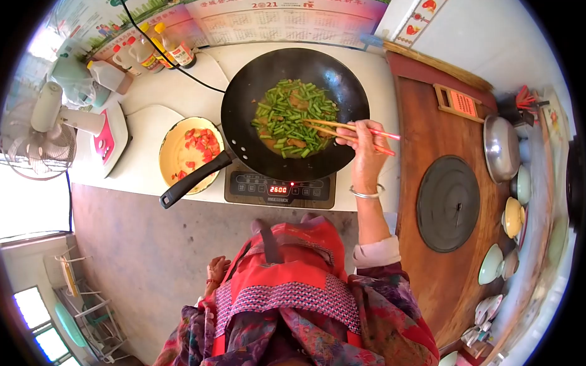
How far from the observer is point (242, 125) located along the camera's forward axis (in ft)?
1.362

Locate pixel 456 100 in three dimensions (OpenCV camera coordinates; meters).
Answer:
(0.560, -0.281, 0.430)

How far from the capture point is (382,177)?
0.550m

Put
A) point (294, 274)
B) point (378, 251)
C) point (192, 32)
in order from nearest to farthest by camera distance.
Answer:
point (294, 274)
point (378, 251)
point (192, 32)

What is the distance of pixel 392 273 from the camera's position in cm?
27.0

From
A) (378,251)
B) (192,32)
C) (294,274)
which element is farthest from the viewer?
(192,32)

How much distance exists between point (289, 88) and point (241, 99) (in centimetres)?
12.6

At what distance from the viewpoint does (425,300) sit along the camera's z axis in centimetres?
43.9

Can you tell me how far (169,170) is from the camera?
519mm

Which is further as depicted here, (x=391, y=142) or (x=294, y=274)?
(x=391, y=142)

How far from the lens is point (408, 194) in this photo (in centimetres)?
46.1

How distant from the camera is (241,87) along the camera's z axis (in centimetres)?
40.5

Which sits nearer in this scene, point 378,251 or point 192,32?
point 378,251

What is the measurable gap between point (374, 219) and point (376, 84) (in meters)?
0.477

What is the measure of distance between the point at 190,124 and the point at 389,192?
0.657m

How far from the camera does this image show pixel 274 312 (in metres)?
0.206

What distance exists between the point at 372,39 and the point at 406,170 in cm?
41.3

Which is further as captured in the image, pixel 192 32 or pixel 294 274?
pixel 192 32

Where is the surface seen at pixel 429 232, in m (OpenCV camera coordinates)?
(0.393, 0.141, 0.441)

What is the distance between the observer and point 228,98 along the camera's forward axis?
15.27 inches

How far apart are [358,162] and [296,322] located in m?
0.244

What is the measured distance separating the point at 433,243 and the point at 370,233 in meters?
0.331

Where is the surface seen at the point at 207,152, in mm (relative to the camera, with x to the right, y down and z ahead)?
(-249, -89, 523)
